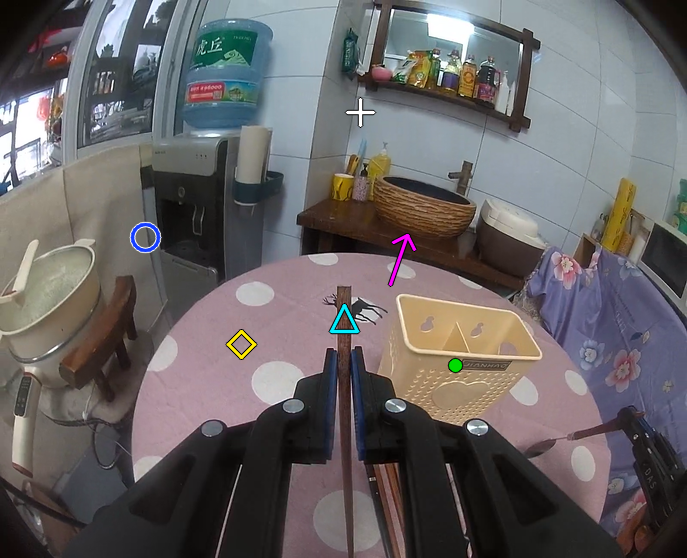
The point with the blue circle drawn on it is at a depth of 0.735 m.
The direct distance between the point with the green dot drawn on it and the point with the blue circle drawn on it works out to 1.001 m.
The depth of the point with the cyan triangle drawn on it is 0.112 m.
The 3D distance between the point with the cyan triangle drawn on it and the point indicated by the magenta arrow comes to 0.761 m.
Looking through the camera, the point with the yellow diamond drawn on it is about 0.347 m away.
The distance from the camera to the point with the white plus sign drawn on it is 1.003 m.
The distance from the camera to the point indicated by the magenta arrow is 0.821 m.
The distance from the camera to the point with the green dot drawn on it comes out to 0.187 m.
